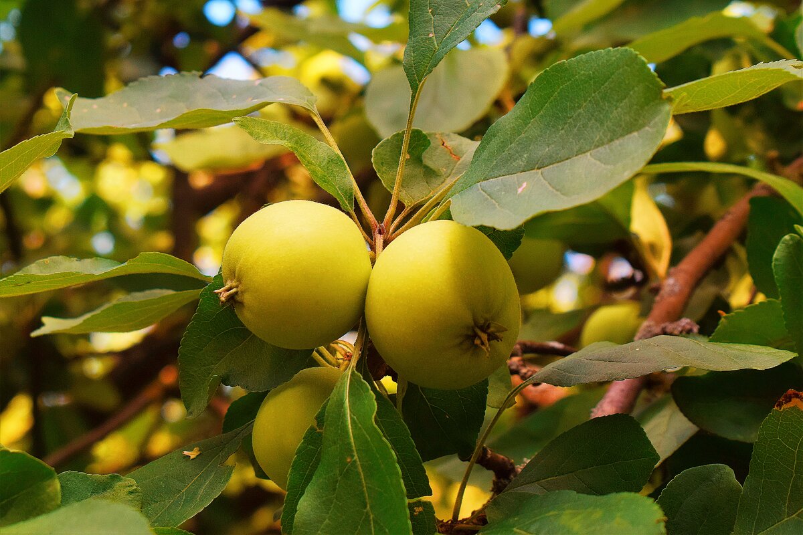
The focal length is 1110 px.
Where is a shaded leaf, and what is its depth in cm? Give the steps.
Location: (565, 140)
Opposite edges: (454, 218), (655, 77)
Size in the image = sqrt((655 - 454)**2 + (218 - 77)**2) = 246 px
True size ~ 5.8 cm
Depth = focal length * true size / size in the image = 1110 * 5.8 / 246 = 26.2 cm
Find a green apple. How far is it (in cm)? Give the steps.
Location: (442, 305)
Opposite edges: (428, 222), (457, 387)
Size in the image = sqrt((457 - 428)**2 + (387 - 222)**2) = 168 px
True size ~ 4.1 cm
Depth = focal length * true size / size in the image = 1110 * 4.1 / 168 = 27.1 cm
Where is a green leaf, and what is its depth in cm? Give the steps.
Location: (656, 359)
Opposite edges: (535, 374), (793, 354)
Size in the image = sqrt((793 - 535)**2 + (374 - 354)**2) = 259 px
True size ~ 6.9 cm
Depth = focal length * true size / size in the image = 1110 * 6.9 / 259 = 29.6 cm
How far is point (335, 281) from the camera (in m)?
0.28
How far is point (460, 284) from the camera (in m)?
0.27
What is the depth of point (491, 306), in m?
0.27
